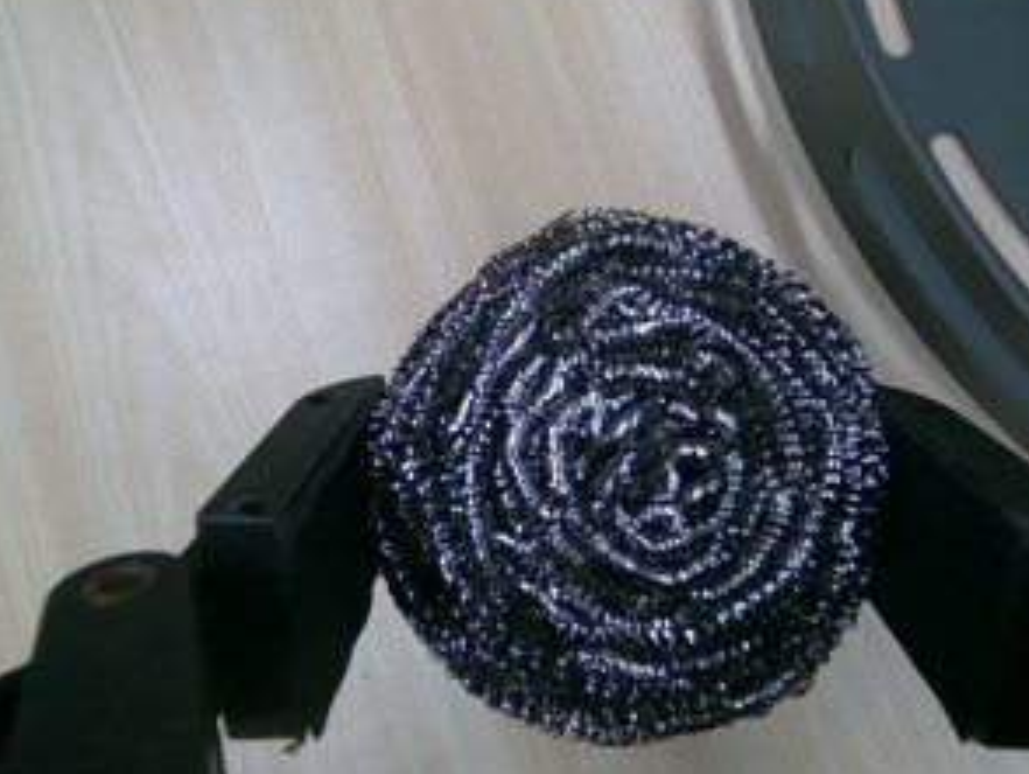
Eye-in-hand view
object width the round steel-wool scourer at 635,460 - 4.8 centimeters
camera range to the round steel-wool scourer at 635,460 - 6.6 centimeters
